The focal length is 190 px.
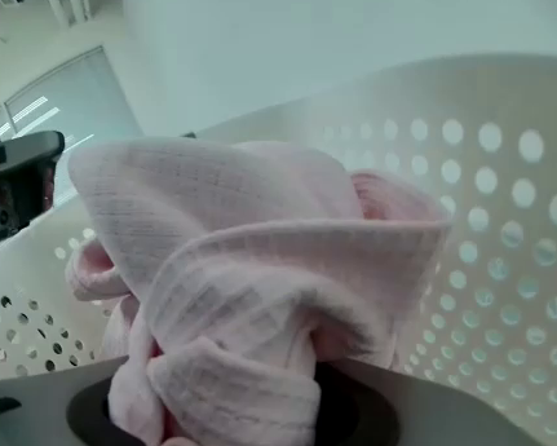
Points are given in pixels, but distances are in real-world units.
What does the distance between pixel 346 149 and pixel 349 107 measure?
0.311 ft

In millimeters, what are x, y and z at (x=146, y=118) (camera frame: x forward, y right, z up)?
(1495, -1180, 1048)

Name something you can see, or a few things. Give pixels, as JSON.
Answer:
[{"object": "white perforated basket", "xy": [539, 217]}]

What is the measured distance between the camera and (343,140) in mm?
469

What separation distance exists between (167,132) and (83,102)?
2.843 ft

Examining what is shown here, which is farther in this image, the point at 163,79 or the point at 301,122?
the point at 163,79

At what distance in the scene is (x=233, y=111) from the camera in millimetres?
755

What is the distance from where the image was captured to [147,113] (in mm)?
1490

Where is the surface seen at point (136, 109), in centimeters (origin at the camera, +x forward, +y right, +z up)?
(141.5, -124.9, 112.9)

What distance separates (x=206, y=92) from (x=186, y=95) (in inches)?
10.83

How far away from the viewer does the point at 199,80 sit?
81.9 cm

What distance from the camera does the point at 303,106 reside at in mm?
511

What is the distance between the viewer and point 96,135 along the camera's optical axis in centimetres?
124.3

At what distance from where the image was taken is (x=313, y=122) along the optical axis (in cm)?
51.4

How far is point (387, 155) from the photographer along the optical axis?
15.81 inches

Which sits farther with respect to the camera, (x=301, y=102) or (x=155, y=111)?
(x=155, y=111)

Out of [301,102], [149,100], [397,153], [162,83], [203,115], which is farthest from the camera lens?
[149,100]

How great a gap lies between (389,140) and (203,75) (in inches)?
33.72
